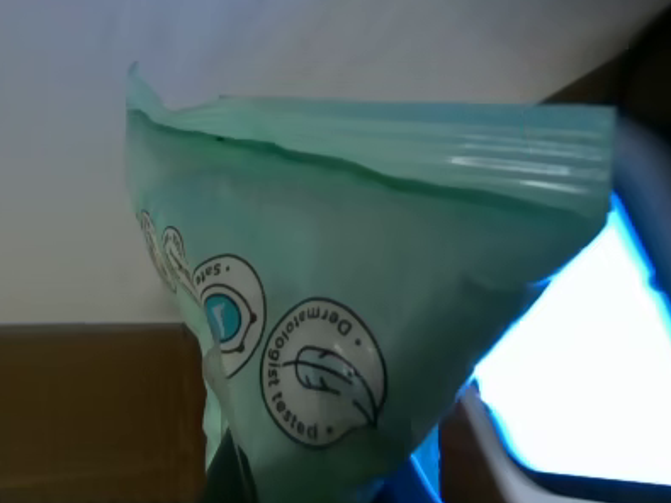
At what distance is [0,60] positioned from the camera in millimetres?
174

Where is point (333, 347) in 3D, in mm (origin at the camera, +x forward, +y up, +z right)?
(69, -12, 0)

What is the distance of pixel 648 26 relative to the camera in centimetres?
19.9

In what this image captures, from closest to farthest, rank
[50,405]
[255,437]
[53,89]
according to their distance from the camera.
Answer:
[255,437] → [53,89] → [50,405]

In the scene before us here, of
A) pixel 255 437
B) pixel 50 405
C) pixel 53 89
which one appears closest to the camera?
pixel 255 437

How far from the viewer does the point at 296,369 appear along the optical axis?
0.068 m

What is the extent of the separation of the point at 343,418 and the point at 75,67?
0.557 ft

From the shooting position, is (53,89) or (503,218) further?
(53,89)

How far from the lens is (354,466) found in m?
0.066

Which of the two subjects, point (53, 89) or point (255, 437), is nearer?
point (255, 437)

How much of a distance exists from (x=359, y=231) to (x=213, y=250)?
0.78 inches

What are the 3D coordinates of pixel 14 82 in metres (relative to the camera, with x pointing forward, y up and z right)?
(0.186, 0.060, -0.114)

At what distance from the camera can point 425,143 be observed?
0.077m

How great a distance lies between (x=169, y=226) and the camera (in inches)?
3.25

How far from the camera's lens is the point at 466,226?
0.074 m

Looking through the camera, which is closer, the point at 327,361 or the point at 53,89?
the point at 327,361

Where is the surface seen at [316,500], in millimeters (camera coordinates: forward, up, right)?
(64, -29, -2)

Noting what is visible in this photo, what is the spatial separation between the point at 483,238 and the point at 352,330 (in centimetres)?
2.1

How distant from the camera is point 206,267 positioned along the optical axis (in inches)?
2.89

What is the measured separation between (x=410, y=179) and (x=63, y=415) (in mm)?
793

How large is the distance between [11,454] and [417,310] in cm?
78.5

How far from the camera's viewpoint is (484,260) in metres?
0.074

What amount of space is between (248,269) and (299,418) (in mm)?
20
